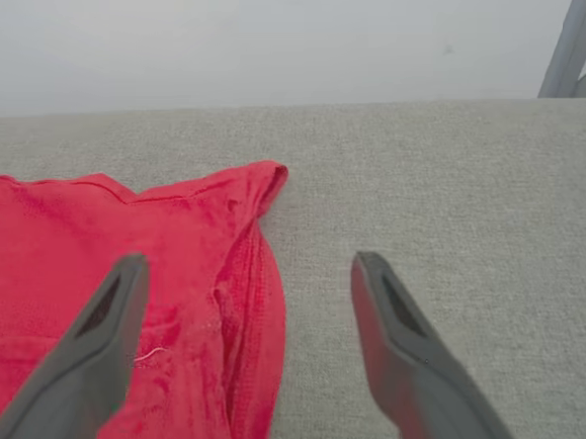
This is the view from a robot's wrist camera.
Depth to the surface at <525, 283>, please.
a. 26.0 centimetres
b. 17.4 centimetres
a.
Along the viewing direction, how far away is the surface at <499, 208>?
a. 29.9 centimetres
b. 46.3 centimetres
a.
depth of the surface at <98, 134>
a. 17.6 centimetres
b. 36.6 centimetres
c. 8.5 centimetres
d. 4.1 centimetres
b.
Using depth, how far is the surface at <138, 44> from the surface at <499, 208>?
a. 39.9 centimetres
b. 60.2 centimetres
a.
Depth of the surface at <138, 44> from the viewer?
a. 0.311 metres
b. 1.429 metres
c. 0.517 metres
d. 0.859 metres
c.
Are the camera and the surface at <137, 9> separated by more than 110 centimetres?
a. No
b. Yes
a.
